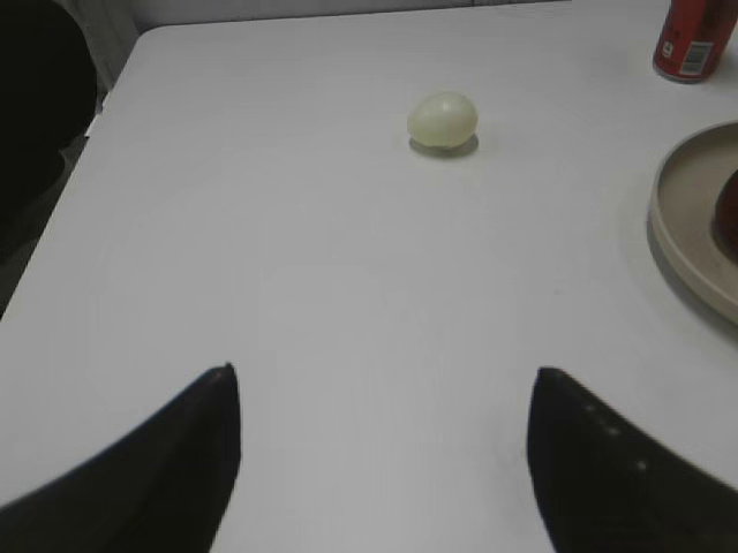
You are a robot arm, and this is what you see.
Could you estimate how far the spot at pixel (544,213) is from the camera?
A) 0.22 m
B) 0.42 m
B)
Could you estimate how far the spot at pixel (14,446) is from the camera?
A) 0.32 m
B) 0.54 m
A)
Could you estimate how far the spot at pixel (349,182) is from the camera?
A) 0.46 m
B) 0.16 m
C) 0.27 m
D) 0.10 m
A)
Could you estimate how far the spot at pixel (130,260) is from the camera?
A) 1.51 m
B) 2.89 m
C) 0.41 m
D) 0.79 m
C)
